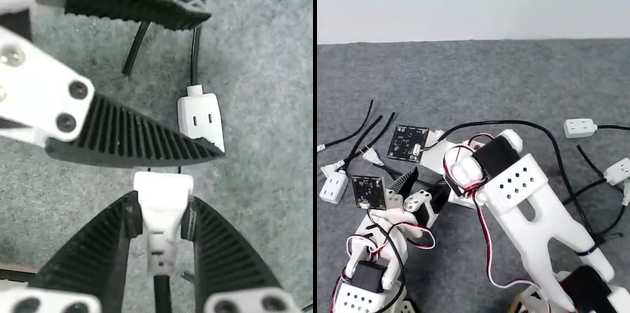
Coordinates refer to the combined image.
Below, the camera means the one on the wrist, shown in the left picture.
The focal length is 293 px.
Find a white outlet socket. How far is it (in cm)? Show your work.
Location: (200, 121)
Opposite edges: (178, 122), (220, 117)
Apparent size = sqrt((220 - 178)**2 + (122 - 117)**2) = 42 px
Real size ~ 3.3 cm
Depth = focal length * real size / apparent size = 293 * 3.3 / 42 = 23.0 cm
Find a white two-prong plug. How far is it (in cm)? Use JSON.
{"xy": [160, 228], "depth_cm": 12.4}
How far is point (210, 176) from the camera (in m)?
0.252
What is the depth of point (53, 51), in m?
0.209
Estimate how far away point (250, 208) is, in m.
0.265
